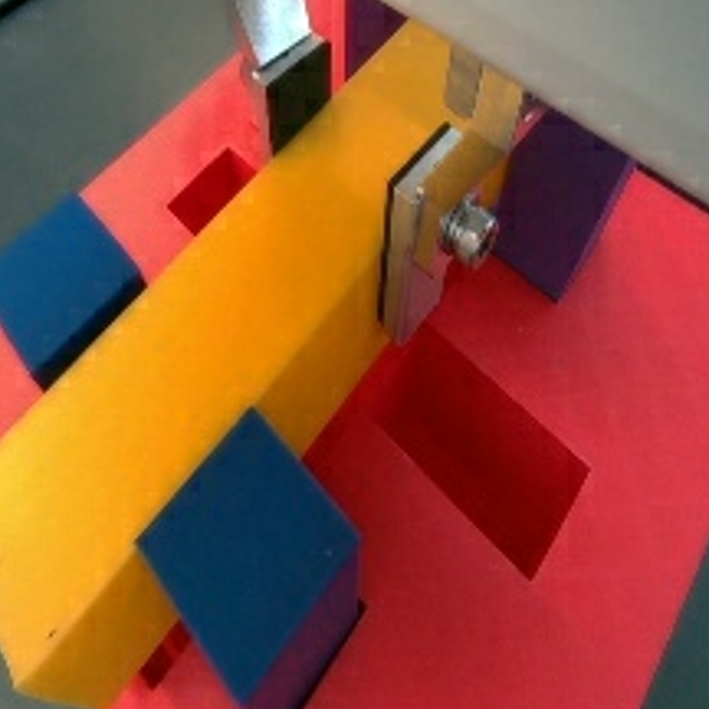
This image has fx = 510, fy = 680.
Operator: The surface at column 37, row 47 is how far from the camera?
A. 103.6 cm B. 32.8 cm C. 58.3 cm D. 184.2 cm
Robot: B
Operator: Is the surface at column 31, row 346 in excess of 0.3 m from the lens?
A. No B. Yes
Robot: A
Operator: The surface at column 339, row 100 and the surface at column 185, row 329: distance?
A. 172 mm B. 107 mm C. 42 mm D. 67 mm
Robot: D
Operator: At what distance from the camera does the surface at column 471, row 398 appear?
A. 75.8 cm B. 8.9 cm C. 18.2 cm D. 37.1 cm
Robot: C
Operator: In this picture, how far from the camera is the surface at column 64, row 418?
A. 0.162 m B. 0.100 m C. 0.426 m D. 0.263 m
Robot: B
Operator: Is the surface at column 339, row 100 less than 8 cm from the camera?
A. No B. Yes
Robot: A
